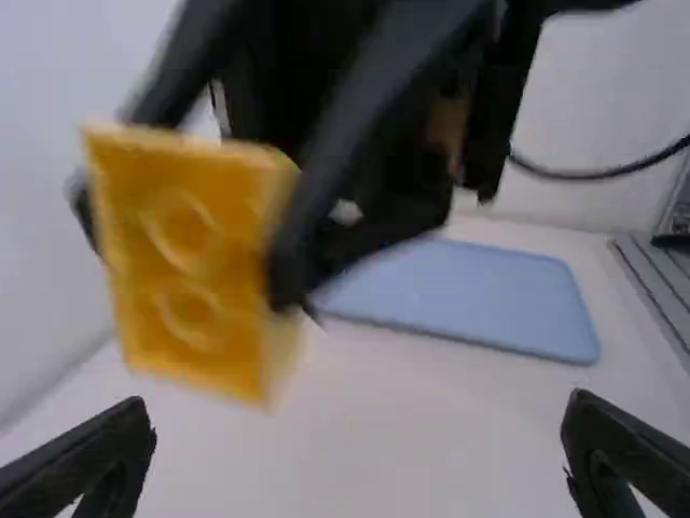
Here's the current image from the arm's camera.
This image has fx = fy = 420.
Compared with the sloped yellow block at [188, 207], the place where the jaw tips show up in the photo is lower.
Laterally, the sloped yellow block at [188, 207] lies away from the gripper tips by 1.0 inches to the left.
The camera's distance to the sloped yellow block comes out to 2.5 inches.
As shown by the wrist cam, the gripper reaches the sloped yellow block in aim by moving up.
